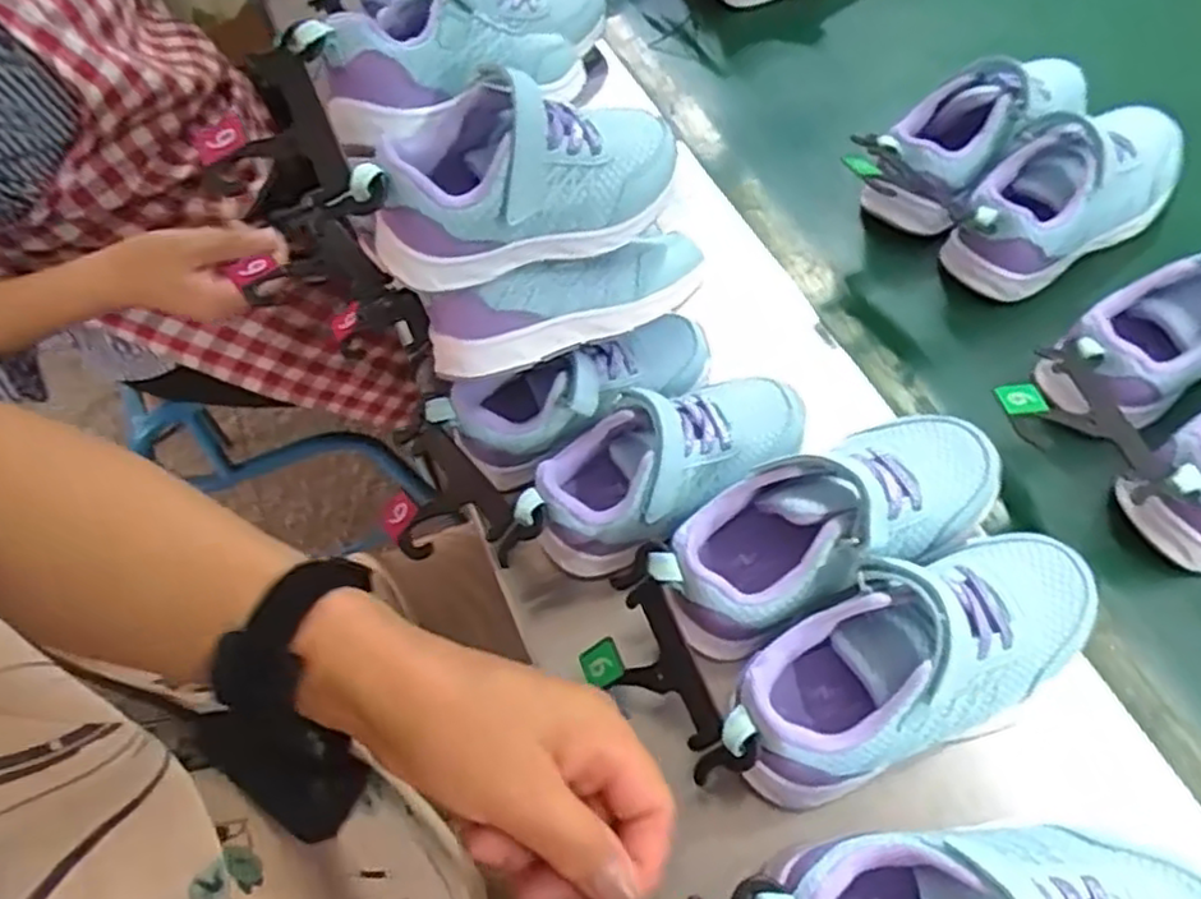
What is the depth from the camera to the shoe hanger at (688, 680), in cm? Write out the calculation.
Opposite edges: (640, 547), (748, 769)
Actual size across the line of sight ≈ 11.1 cm
Size in the image = √((748 - 640)² + (769 - 547)²) = 247 px
Focal length ≈ 840 px
Distance = focal length · actual size / size in the image = 840 · 11.1 / 247 = 37.7 cm
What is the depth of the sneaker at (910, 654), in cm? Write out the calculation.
Opposite edges: (723, 737), (1093, 575)
Actual size across the line of sight ≈ 17.7 cm
Size in the image = √((1093 - 723)² + (737 - 575)²) = 404 px
Distance = focal length · actual size / size in the image = 840 · 17.7 / 404 = 36.8 cm
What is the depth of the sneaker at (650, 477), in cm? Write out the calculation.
Opposite edges: (543, 550), (788, 386)
Actual size across the line of sight ≈ 15.2 cm
Size in the image = √((788 - 543)² + (550 - 386)²) = 295 px
Distance = focal length · actual size / size in the image = 840 · 15.2 / 295 = 43.3 cm
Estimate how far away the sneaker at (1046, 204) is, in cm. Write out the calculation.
Opposite edges: (941, 264), (1179, 126)
Actual size across the line of sight ≈ 17.3 cm
Size in the image = √((1179 - 941)² + (264 - 126)²) = 275 px
Distance = focal length · actual size / size in the image = 840 · 17.3 / 275 = 52.8 cm
